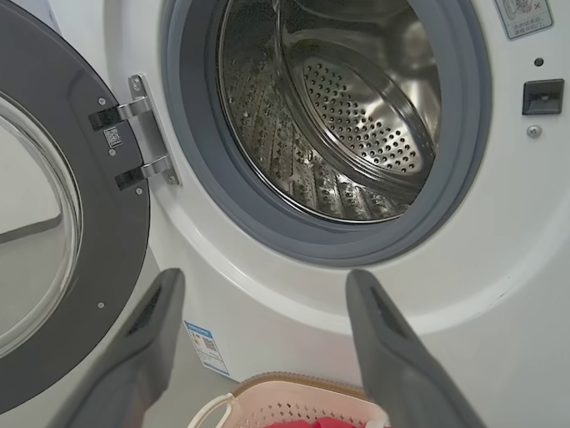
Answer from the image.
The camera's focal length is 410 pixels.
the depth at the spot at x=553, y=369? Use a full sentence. Relative to the camera, the spot at x=553, y=369 sits at a depth of 312mm.
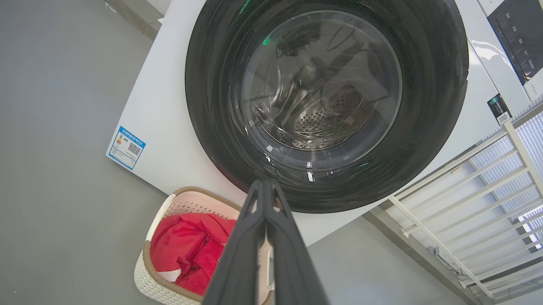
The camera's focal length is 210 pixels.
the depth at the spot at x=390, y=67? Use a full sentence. Relative to the camera, the spot at x=390, y=67 sits at a depth of 338mm.
